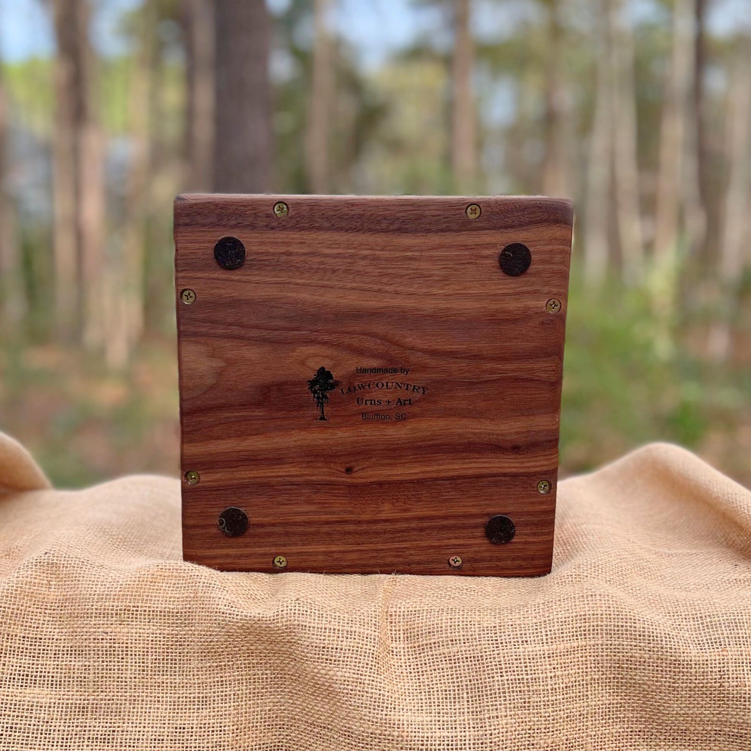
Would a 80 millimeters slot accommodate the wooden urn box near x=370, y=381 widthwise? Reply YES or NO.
NO.
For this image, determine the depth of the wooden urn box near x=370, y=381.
57.7 centimeters.
